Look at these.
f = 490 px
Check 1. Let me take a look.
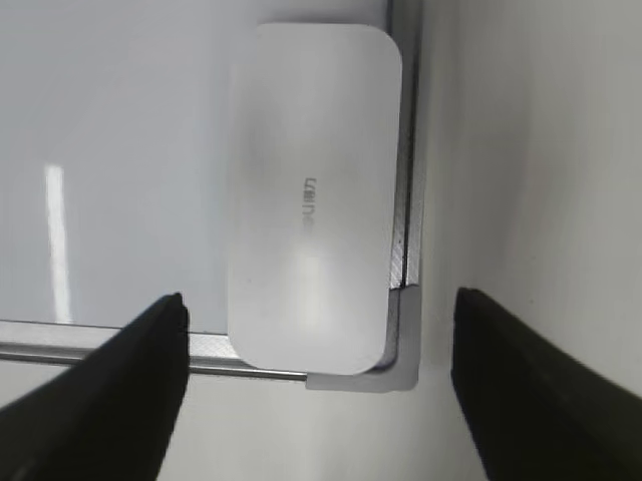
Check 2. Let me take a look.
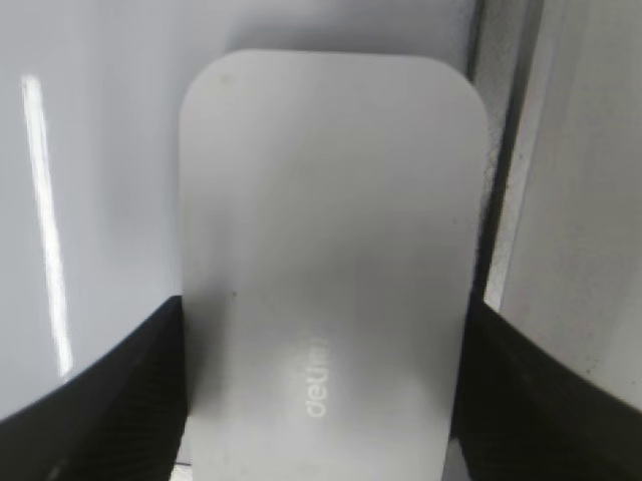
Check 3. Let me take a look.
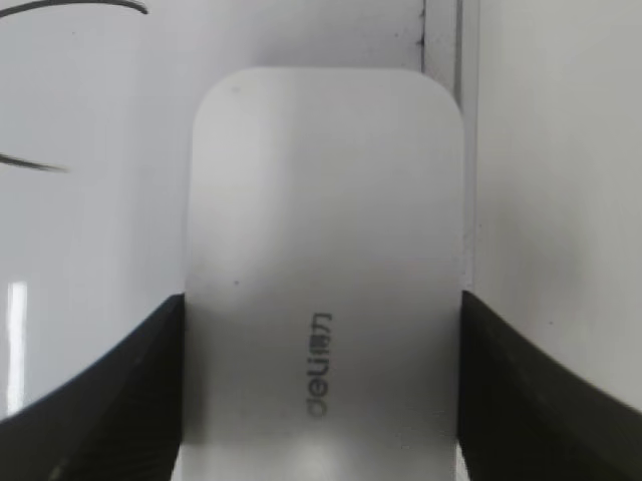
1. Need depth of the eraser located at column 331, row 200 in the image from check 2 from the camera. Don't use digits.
ten centimetres
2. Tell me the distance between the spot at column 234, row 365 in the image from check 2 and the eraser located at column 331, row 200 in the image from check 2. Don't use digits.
four centimetres
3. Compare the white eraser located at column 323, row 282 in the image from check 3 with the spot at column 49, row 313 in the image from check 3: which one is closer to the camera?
the white eraser located at column 323, row 282 in the image from check 3
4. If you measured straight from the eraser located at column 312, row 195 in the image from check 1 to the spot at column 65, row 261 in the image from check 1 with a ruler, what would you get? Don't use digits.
twelve centimetres
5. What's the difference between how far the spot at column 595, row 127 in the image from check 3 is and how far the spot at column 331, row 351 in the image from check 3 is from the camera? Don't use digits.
seven centimetres
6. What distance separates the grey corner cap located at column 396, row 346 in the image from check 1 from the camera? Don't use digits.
twenty-one centimetres
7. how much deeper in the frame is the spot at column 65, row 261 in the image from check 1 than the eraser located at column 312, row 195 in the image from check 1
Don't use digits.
four centimetres
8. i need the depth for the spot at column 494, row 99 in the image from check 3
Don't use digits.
seventeen centimetres
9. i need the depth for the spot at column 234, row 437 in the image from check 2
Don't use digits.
eleven centimetres
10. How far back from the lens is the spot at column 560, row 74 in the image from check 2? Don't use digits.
thirteen centimetres
